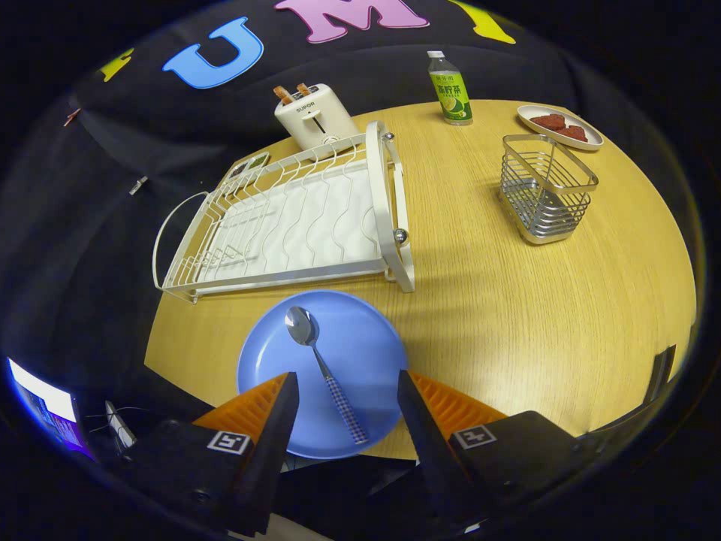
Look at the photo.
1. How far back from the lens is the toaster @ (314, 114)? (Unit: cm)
35.1 centimetres
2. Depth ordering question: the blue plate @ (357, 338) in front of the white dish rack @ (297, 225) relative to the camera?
Yes
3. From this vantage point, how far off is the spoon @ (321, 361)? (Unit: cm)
22.8 centimetres
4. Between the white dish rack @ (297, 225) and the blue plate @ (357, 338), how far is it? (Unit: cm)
23.5 centimetres
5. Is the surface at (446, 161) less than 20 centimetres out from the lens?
No
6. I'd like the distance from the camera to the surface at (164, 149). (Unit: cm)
64.1 centimetres
